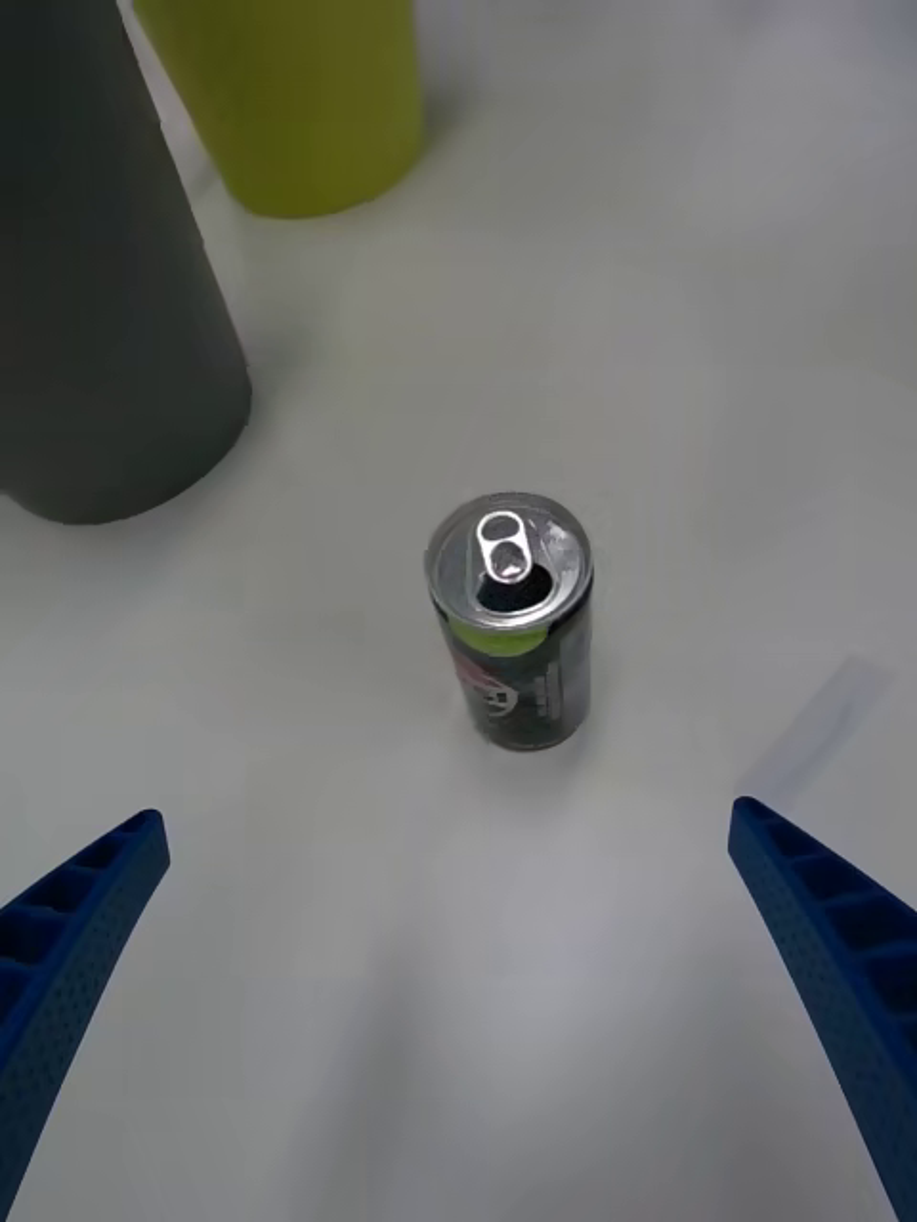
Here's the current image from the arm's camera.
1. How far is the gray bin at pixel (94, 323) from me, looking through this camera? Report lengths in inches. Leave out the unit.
12.6
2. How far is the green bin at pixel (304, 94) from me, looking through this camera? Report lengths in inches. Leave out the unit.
18.1
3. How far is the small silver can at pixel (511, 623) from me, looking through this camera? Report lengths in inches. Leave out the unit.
8.7
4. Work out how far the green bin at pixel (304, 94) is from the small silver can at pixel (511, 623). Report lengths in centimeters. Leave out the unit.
41.8
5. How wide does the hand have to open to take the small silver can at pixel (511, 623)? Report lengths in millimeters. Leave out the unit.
49
